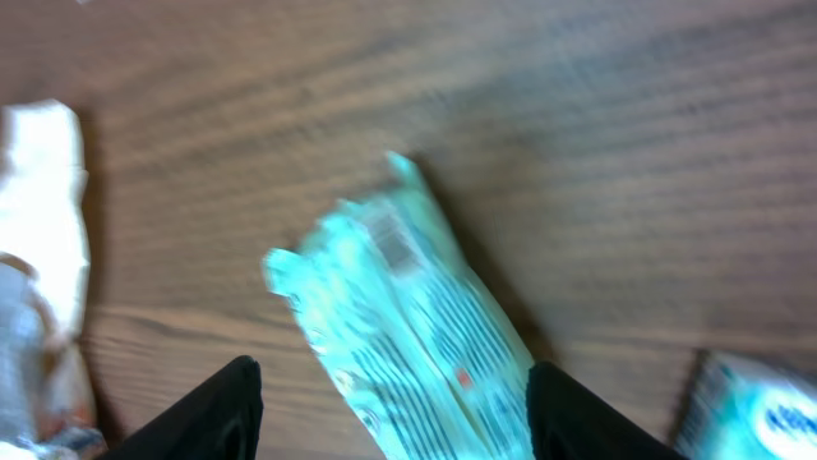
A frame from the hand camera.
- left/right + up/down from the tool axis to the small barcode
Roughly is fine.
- Left 1 centimeter, then up 1 centimeter.
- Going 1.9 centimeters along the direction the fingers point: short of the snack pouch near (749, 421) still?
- Yes.
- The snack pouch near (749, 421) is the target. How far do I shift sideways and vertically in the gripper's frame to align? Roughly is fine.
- It's 12 centimeters right and 5 centimeters down.
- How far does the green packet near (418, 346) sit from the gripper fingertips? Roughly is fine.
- 5 centimeters.
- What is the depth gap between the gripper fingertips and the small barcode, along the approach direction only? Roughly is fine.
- 6 centimeters.
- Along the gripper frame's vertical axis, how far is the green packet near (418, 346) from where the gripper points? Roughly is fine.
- Move the gripper 3 centimeters down.
